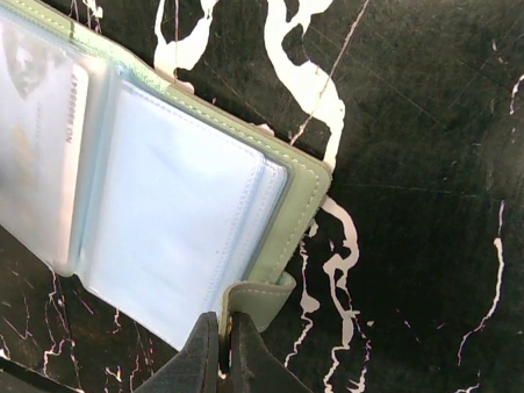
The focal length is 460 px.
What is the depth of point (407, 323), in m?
0.146
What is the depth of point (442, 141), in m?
0.119
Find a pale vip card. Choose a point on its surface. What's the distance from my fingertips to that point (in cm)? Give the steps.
Where the fingertips would meet: at (227, 324), depth ≈ 14.9 cm
Pale vip card: at (30, 84), depth ≈ 16.4 cm
Ahead = object depth − fingertip depth = 16.4 − 14.9 = 1.5 cm
Right of the fingertips ≈ -7.1 cm
Down from the fingertips ≈ -8.5 cm
Total distance = √(ahead² + right² + down²) = √(1.5² + (-7.1)² + (-8.5)²) = 11.2 cm
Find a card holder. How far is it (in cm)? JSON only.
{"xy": [146, 194], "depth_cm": 16.1}
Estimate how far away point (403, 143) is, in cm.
12.3
